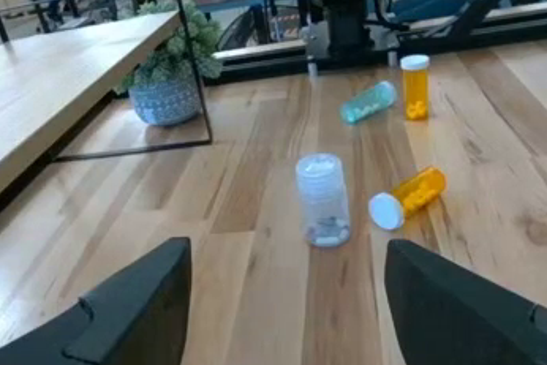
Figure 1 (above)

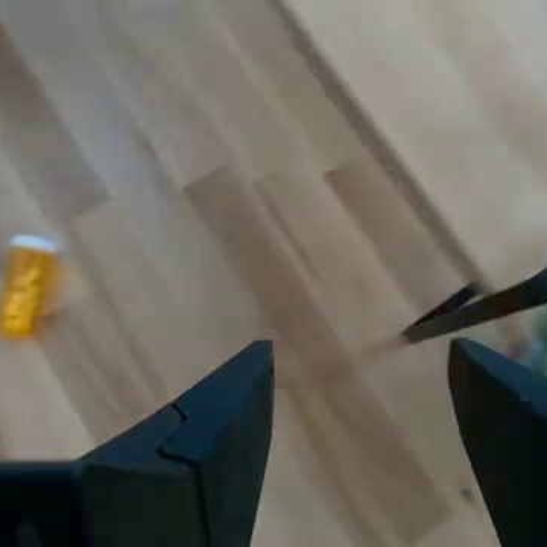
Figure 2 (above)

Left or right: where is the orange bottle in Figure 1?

right

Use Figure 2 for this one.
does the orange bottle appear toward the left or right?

left

